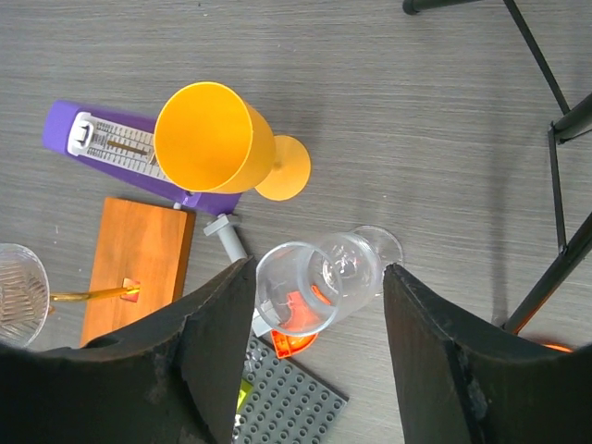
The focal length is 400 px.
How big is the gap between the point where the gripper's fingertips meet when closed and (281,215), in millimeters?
313

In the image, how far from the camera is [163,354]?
2.62 inches

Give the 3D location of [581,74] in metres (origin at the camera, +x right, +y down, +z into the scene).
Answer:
(0.277, -0.143, 0.366)

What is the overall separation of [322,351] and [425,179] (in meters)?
0.22

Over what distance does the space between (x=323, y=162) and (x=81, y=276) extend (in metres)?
0.36

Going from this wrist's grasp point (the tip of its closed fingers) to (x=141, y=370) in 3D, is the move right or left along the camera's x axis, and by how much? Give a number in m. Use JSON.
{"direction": "left", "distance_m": 0.029}

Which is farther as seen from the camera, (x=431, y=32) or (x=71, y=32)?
(x=71, y=32)

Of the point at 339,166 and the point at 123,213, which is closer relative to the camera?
the point at 339,166

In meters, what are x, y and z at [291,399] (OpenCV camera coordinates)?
(-0.004, 0.195, 0.439)

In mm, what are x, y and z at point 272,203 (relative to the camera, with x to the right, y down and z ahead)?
(-26, -22, 465)

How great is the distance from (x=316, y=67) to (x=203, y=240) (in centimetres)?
24.4

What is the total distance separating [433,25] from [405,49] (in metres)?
0.04

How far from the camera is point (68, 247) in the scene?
557 mm

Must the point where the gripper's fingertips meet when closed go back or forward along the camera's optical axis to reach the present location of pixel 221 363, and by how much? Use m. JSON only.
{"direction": "back", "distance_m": 0.049}

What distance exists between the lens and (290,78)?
0.46 meters

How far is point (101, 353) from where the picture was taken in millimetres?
63

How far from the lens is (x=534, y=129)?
1.241 feet

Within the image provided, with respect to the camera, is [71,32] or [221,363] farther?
[71,32]

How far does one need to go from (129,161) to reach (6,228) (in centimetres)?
36.9

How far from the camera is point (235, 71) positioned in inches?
19.18

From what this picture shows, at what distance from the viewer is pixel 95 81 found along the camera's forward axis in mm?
554

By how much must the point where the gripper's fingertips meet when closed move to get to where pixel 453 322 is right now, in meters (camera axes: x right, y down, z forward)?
(0.027, 0.005, -0.064)

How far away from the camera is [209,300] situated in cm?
10.1

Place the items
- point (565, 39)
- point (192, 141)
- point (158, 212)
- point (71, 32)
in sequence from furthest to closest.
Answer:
point (71, 32) → point (158, 212) → point (565, 39) → point (192, 141)

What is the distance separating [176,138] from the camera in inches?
13.13

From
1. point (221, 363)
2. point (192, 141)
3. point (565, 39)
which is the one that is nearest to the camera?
point (221, 363)

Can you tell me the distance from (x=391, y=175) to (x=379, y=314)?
148 millimetres
